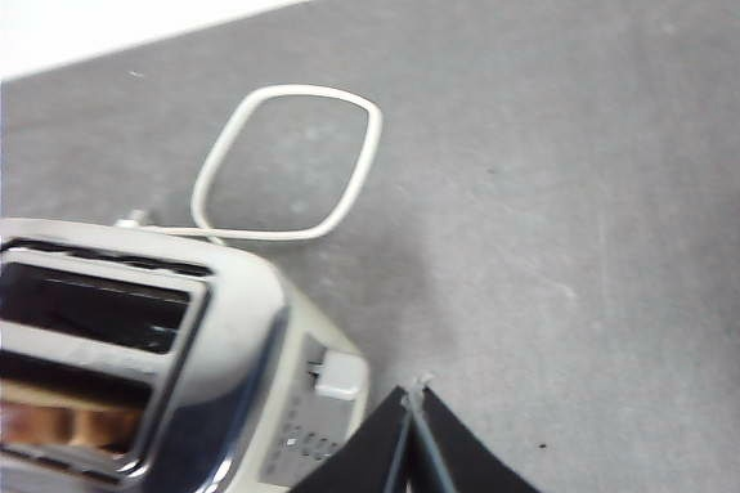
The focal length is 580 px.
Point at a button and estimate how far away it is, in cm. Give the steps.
Position in the image: (337, 375)
Opposite edges: (320, 372), (367, 380)
Size in the image = √((367 - 320)² + (380 - 372)²) = 48 px
Physical size ≈ 2.8 cm
Distance = focal length × physical size / size in the image = 580 × 2.8 / 48 = 33.8 cm
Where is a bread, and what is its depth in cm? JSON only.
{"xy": [64, 426], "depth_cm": 27.8}
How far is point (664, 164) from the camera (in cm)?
50.1
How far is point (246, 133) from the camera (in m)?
0.611
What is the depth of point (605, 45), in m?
0.562
